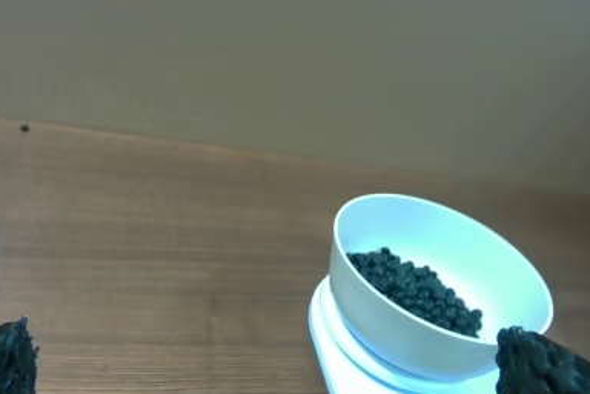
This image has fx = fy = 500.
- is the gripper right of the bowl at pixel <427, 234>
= no
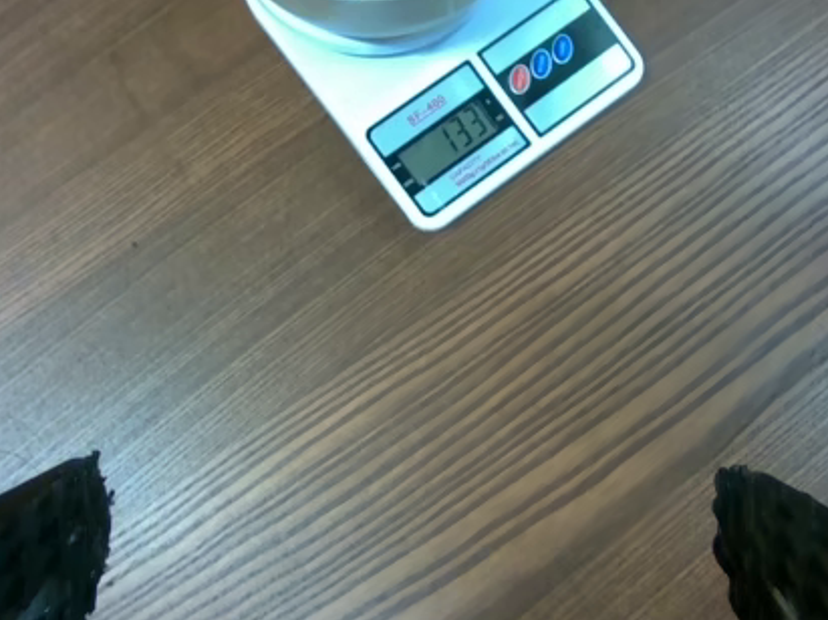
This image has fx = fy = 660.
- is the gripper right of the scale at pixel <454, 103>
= no
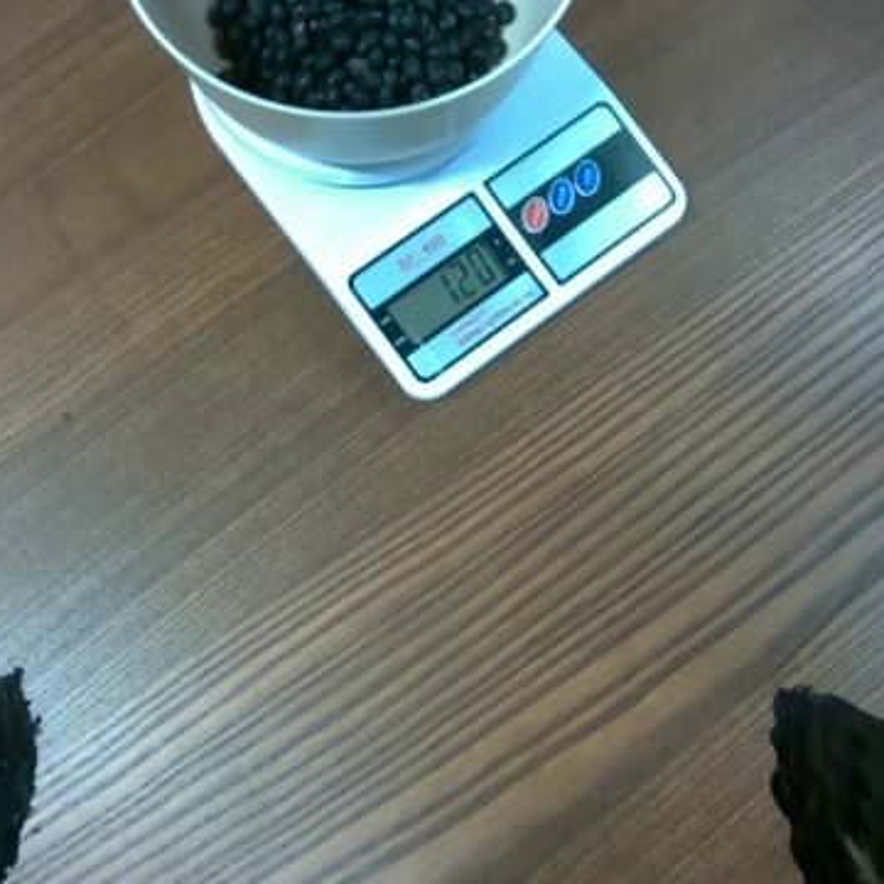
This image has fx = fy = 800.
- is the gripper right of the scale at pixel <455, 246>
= no
